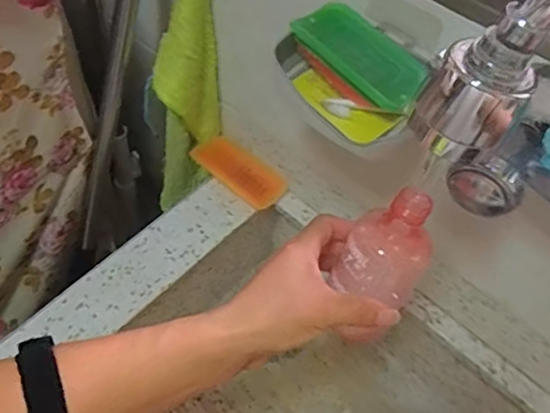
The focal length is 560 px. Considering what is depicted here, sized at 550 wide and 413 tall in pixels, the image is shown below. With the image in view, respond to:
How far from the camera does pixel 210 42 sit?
0.636 m

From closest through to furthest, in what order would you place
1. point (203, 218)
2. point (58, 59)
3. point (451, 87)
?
point (451, 87), point (58, 59), point (203, 218)

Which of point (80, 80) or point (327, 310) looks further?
point (80, 80)

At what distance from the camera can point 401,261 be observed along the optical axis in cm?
38.2

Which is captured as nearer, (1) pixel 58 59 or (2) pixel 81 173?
(1) pixel 58 59

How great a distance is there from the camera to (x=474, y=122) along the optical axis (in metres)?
0.289

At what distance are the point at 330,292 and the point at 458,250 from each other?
0.852 feet

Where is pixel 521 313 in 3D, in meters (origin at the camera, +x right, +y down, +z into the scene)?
(0.240, 0.103, 0.581)

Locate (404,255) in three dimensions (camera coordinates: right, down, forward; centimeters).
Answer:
(8.5, 3.2, 38.0)

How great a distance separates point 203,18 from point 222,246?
0.271 m

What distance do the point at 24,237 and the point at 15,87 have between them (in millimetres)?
231

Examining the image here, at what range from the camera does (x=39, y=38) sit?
53.4 cm

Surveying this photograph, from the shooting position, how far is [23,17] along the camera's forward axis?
0.508 metres

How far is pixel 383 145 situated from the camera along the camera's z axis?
426 mm

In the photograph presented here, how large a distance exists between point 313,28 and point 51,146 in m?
0.364

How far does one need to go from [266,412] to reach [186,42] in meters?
0.485

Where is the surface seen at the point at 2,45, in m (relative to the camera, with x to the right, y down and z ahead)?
(-0.264, -0.155, 0.508)

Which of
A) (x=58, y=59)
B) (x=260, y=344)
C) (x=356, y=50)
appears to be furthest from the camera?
(x=58, y=59)

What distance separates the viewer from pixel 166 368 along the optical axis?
338 mm

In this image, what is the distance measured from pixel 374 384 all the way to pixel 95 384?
546 millimetres

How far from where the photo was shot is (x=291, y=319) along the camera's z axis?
1.184 feet

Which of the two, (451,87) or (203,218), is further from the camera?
(203,218)

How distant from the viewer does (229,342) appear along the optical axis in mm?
349
